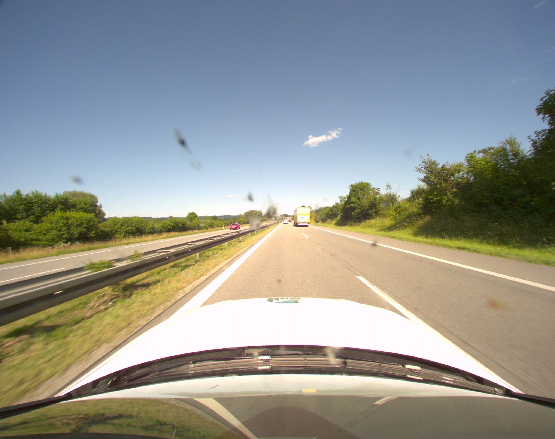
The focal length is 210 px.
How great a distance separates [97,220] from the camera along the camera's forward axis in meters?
26.6

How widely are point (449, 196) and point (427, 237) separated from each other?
3669 millimetres

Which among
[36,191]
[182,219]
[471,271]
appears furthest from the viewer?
[36,191]

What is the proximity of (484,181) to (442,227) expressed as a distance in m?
4.39

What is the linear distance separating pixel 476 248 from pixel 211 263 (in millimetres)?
11464

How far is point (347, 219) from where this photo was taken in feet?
137

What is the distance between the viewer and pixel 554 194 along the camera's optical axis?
9310 millimetres

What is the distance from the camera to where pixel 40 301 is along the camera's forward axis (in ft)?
8.61

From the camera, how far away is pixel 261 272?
233 inches

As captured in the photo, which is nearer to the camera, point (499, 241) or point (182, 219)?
point (499, 241)

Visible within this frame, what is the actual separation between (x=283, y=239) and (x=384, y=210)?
58.7ft

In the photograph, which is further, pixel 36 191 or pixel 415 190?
pixel 36 191

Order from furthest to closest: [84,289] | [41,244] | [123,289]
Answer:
[41,244], [123,289], [84,289]

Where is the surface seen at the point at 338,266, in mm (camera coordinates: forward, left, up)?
(6650, -1841, -1510)

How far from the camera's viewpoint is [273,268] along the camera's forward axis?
254 inches

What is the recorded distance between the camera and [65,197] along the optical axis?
70.1 metres

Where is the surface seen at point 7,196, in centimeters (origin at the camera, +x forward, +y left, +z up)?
(6102, 8055, 642)

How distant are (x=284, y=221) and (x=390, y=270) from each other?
68646 mm

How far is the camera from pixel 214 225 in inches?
3011

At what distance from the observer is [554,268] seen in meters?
5.93

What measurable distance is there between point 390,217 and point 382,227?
2261 mm

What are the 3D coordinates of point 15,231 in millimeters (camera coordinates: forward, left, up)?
(20834, 26652, -1323)

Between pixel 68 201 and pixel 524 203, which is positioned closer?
pixel 524 203
